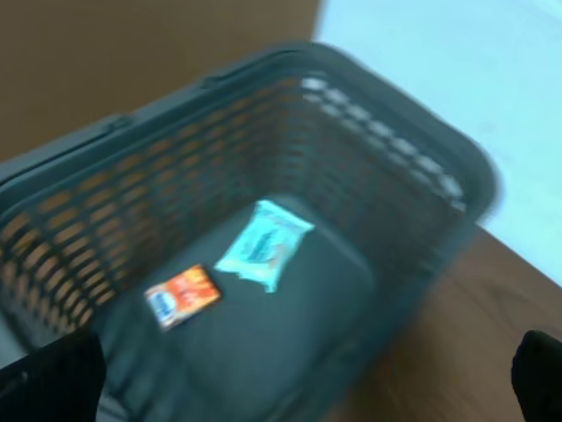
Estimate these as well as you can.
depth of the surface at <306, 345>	55 centimeters
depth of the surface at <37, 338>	36 centimeters
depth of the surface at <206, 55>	62 centimeters
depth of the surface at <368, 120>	50 centimeters
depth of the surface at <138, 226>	49 centimeters
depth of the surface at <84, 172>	39 centimeters
